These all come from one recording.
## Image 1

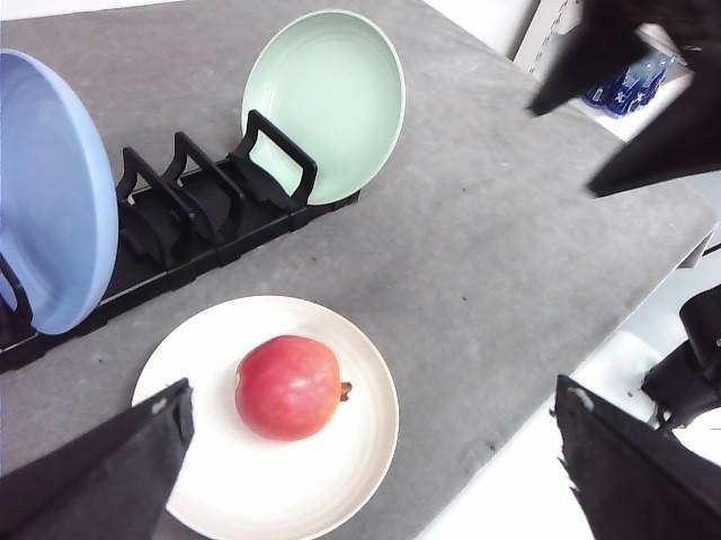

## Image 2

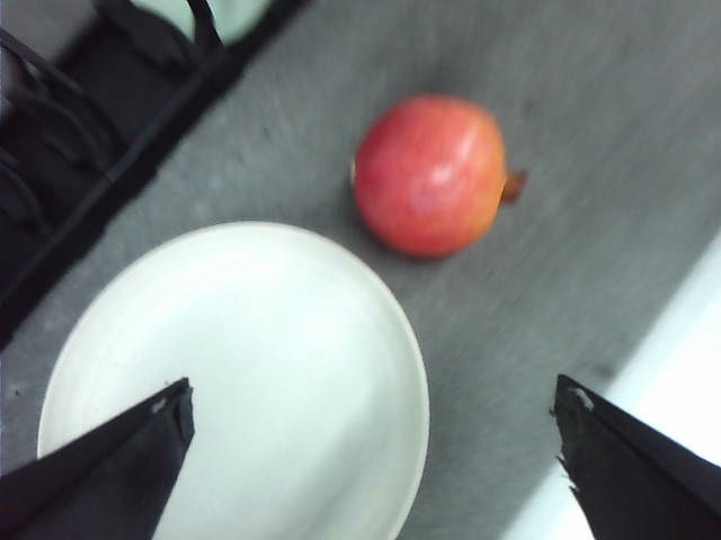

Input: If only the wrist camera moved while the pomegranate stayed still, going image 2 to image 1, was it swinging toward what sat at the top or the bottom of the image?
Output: The top.
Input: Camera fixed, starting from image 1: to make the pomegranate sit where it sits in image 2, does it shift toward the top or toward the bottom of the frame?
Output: Toward the top.
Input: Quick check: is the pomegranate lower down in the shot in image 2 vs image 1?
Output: No.
